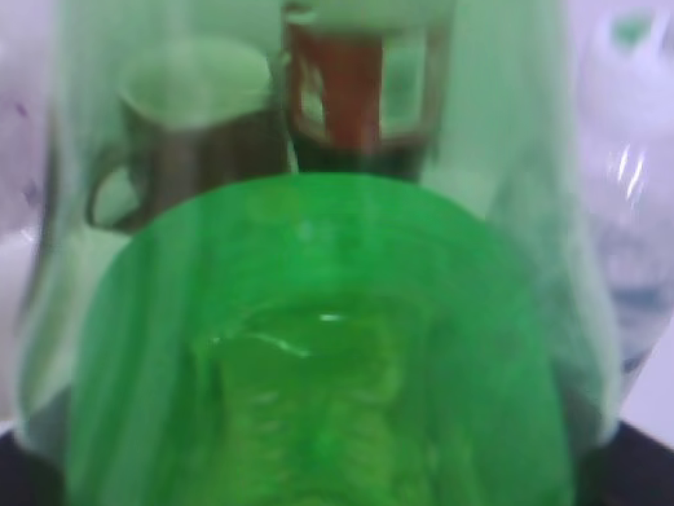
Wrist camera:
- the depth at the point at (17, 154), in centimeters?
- 33.7 cm
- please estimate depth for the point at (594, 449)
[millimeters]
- 74 mm
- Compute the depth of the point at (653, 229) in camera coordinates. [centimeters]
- 18.0 cm
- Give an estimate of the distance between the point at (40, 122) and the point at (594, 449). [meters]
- 0.358 m
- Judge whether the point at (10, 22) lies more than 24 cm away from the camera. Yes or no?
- yes
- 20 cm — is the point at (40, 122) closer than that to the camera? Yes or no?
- no
